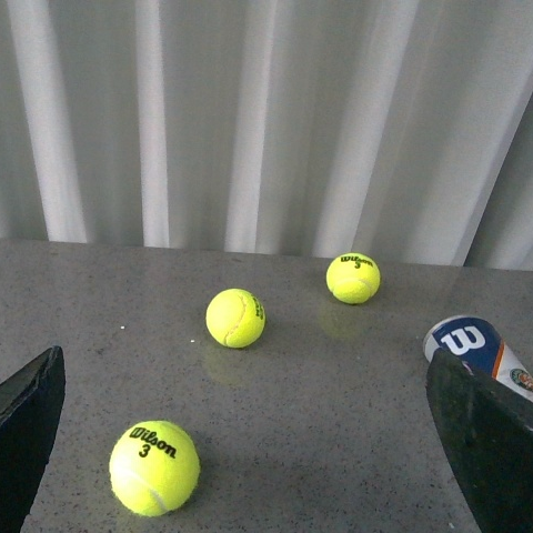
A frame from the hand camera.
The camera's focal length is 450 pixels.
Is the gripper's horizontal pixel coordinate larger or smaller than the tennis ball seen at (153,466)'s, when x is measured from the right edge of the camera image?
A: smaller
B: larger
A
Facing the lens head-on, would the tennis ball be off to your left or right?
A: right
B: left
A
